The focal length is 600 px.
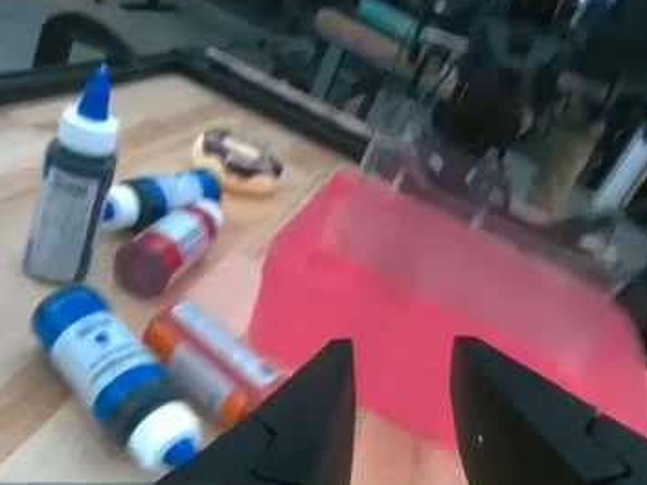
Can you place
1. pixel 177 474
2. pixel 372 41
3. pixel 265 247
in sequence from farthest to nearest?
pixel 372 41 → pixel 265 247 → pixel 177 474

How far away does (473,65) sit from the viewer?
0.531m

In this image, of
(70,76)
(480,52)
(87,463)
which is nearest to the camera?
(87,463)

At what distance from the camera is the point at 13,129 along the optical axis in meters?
0.475

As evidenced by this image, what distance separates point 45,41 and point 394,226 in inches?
17.65

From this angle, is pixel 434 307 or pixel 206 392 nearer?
pixel 206 392

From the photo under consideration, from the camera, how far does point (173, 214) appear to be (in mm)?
397

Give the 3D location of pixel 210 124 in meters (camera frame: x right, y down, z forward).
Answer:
(-0.122, -0.129, 0.661)

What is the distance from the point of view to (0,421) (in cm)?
25.5

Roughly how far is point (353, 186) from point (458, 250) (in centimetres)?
9.8

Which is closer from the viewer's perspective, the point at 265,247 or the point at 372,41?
the point at 265,247

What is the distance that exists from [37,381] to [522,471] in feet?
0.863

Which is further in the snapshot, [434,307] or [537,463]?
[434,307]

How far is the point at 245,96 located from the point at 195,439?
0.576 meters

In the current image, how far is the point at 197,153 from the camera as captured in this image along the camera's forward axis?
1.789ft

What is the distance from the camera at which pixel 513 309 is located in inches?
18.95

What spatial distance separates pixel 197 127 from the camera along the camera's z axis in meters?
0.634

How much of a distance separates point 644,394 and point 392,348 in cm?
17.6

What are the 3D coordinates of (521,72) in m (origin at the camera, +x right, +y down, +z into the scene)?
(0.178, -0.152, 0.528)

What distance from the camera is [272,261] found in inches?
12.57

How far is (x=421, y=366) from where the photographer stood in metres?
0.317

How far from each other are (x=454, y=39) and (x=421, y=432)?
0.360 m

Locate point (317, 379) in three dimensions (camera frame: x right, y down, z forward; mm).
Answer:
(-1, 19, 84)
